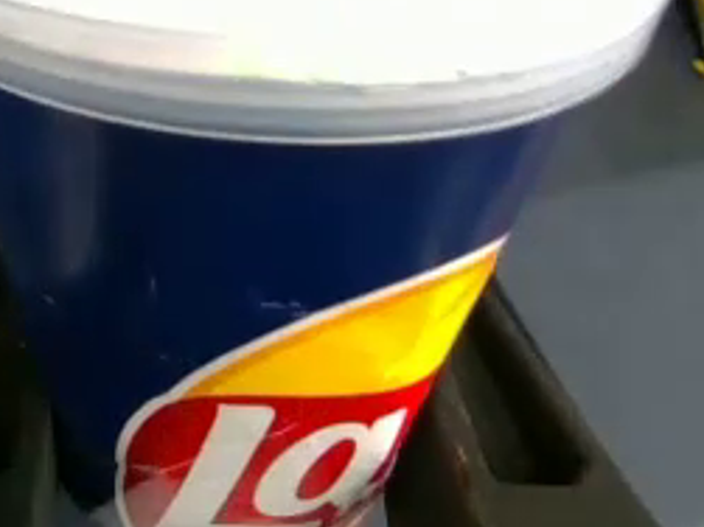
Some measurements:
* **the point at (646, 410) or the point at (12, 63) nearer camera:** point at (12, 63)
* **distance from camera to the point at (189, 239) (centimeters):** 5.9
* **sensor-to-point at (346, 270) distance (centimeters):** 6.2
